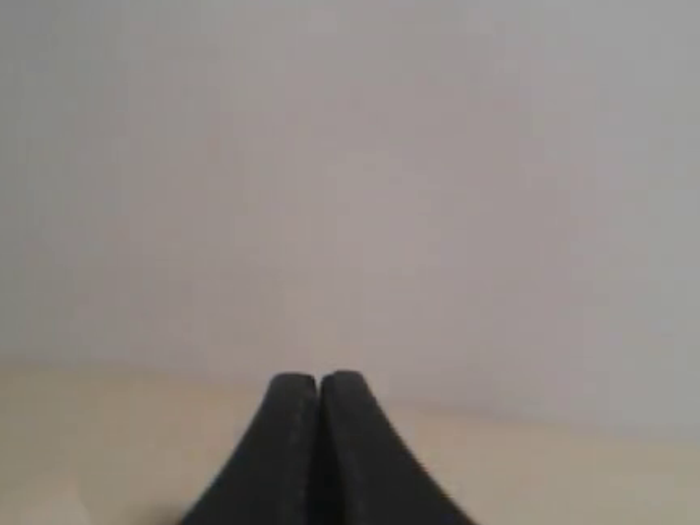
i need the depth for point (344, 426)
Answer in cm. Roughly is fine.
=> About 10 cm from the camera.
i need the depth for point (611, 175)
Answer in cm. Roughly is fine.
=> About 61 cm from the camera.
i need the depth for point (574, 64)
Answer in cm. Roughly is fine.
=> About 58 cm from the camera.
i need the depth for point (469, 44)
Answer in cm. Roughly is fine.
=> About 59 cm from the camera.
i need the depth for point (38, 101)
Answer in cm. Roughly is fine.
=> About 74 cm from the camera.
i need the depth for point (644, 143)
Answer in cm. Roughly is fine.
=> About 59 cm from the camera.
